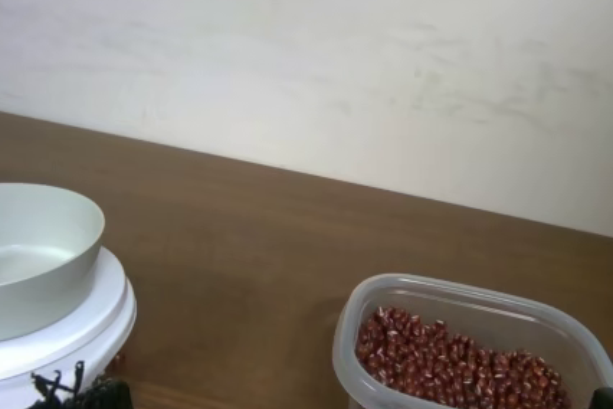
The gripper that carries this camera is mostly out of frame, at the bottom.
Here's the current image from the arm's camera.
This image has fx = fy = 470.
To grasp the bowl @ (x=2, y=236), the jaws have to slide left.
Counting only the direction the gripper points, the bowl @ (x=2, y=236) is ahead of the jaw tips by 8 inches.
